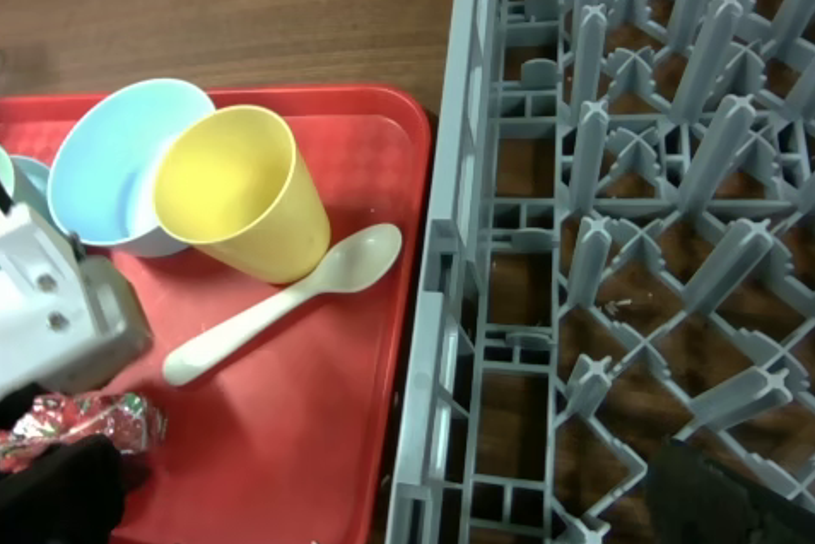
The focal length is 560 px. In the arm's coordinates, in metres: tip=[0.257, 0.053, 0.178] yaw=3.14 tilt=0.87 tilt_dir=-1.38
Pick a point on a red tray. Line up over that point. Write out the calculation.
Red tray: at (260, 486)
Going straight down, the gripper lands at: (469, 489)
Gap right in the picture ~ -0.109 m
Gap up in the picture ~ 0.002 m
Picture right, in the arm's axes = (cos(yaw), sin(yaw)) = (cos(3.14), sin(3.14)) = (-1.000, 0.002)
Picture up, in the arm's axes = (-sin(yaw), cos(yaw)) = (-0.002, -1.000)
Move = gap right * picture right + gap up * picture up = -0.109 * (-1.000, 0.002) + 0.002 * (-0.002, -1.000) = (0.109, -0.002) m
Goal = tip + move = (0.257, 0.053) + (0.109, -0.002) = (0.366, 0.051) m
Distance to move = sqrt(0.109**2 + (-0.002)**2) = 0.109 m
Lined up before the move (within 0.02 m)? 0.109 >= 0.02, so no
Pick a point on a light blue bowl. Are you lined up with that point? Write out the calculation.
Light blue bowl: at (120, 139)
Going straight down, the gripper lands at: (469, 489)
Gap right in the picture ~ -0.221 m
Gap up in the picture ~ 0.220 m
Picture right, in the arm's axes = (cos(yaw), sin(yaw)) = (cos(3.14), sin(3.14)) = (-1.000, 0.002)
Picture up, in the arm's axes = (-sin(yaw), cos(yaw)) = (-0.002, -1.000)
Move = gap right * picture right + gap up * picture up = -0.221 * (-1.000, 0.002) + 0.220 * (-0.002, -1.000) = (0.221, -0.220) m
Goal = tip + move = (0.257, 0.053) + (0.221, -0.220) = (0.478, -0.167) m
Distance to move = sqrt(0.221**2 + (-0.220)**2) = 0.312 m
Lined up (within 0.02 m)? 0.312 >= 0.02, so no
